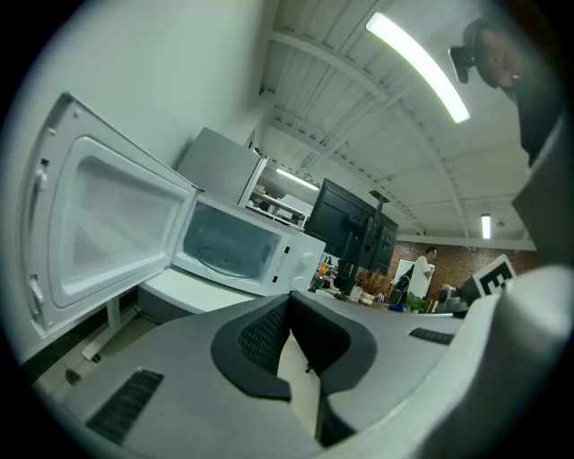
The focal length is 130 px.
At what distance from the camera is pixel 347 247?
127.4 cm

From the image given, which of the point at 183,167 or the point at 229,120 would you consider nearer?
the point at 183,167

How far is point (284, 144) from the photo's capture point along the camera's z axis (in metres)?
2.772

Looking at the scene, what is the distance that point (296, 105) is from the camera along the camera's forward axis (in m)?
1.715

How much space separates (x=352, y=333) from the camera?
0.176 ft

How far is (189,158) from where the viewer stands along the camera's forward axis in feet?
2.476

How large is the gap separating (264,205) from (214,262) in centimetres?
350.8

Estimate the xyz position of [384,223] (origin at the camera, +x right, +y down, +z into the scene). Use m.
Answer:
(1.115, -0.058, 1.375)

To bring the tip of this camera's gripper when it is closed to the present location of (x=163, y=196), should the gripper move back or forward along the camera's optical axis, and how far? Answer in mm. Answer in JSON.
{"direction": "forward", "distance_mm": 107}

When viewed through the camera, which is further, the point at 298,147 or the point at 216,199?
the point at 298,147

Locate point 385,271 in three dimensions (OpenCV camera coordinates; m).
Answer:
(1.175, 0.515, 1.392)

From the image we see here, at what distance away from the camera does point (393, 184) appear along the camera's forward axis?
255.9cm

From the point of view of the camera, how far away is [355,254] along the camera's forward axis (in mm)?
1280

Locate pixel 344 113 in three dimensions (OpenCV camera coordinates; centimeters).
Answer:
(84.3, -171.2, 155.7)

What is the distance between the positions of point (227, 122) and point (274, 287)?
1687 mm

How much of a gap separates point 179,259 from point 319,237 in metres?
1.115

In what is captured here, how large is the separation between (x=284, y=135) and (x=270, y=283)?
9.686ft

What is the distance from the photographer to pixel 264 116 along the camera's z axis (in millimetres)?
1630

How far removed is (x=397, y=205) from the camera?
3.117 metres

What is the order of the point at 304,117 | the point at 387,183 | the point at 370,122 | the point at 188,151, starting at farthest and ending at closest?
1. the point at 387,183
2. the point at 304,117
3. the point at 370,122
4. the point at 188,151

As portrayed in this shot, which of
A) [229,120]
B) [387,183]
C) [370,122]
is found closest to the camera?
[229,120]

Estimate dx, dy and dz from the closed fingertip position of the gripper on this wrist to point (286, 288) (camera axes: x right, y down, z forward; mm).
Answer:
(-12, 140, 307)

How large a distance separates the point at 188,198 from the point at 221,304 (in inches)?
11.54

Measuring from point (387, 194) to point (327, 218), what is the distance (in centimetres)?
284.9

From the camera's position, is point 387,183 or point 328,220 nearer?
point 328,220

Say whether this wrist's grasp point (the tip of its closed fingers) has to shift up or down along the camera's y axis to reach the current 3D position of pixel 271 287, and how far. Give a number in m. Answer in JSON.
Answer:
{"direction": "down", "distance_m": 0.141}

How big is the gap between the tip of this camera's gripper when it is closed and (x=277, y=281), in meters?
0.343
